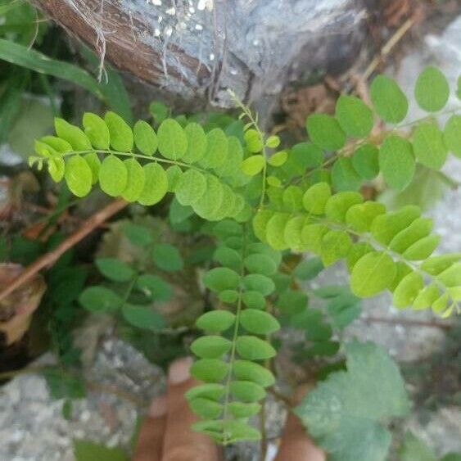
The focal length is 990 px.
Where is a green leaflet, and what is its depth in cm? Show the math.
Position in the image: (396, 162)
Endpoints: (394, 135), (399, 190)
Span in pixels = √((399 − 394)² + (190 − 135)²) = 55 px
True span ≈ 1.9 cm
Depth = focal length × true span ÷ span in pixels = 990 × 1.9 ÷ 55 = 34.2 cm
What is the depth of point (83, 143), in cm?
32.6
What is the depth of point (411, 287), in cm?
32.5
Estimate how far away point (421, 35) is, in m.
0.483
